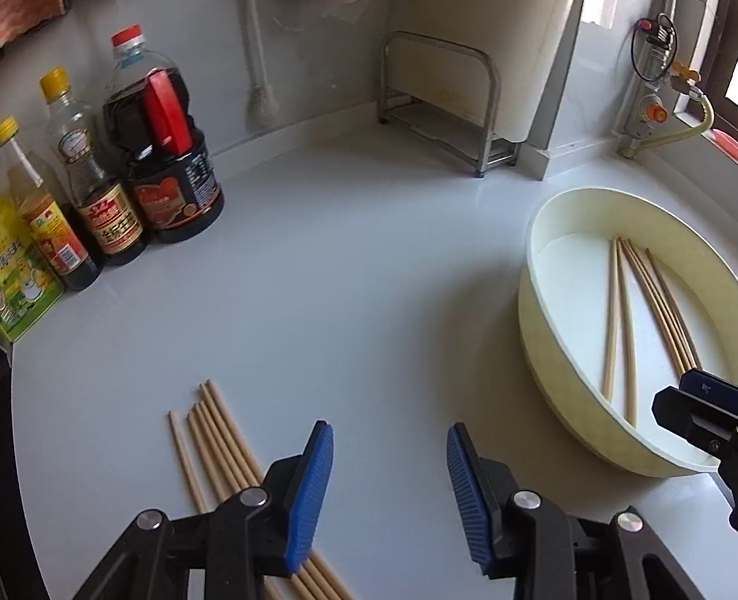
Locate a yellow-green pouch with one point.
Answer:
[2,265]

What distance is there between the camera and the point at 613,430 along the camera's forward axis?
0.538 feet

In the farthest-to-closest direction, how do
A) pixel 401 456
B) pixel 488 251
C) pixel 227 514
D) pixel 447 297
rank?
pixel 488 251
pixel 447 297
pixel 401 456
pixel 227 514

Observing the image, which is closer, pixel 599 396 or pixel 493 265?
pixel 599 396

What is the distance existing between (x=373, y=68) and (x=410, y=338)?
1.439ft

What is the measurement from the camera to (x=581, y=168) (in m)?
0.477

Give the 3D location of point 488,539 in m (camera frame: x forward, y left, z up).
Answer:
(0.062, -0.026, -0.052)

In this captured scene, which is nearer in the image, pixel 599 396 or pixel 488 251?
pixel 599 396

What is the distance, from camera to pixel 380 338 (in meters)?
0.290

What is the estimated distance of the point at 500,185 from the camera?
0.429 m

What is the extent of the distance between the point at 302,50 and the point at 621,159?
1.923 ft

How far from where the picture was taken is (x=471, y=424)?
241 mm

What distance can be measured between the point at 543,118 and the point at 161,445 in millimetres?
561

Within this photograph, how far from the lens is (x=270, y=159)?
485 mm

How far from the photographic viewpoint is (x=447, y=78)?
39.2 centimetres

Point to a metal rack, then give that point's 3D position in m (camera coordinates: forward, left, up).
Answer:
(443, 103), at (0.424, -0.095, 0.271)

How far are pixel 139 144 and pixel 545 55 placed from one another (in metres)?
0.435

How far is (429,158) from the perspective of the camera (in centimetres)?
46.9

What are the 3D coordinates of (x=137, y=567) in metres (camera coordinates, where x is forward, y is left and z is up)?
(0.045, 0.049, -0.052)
